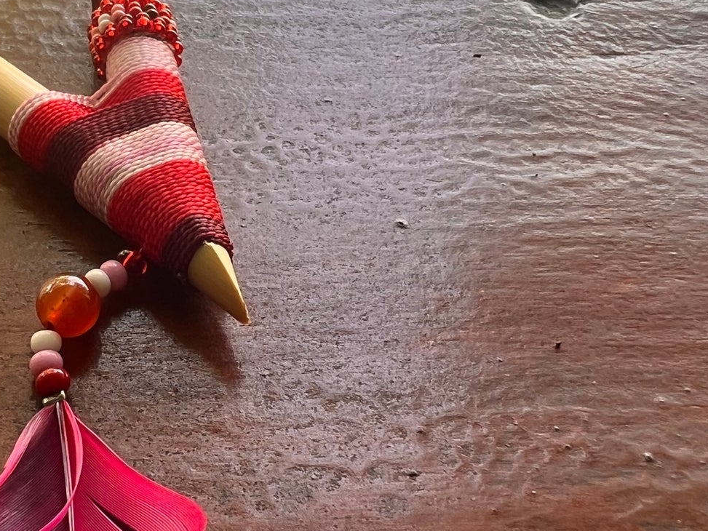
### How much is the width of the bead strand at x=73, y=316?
0.009 m

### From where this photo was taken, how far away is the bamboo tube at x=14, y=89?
0.265 m

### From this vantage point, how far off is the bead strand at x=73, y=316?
0.229 m

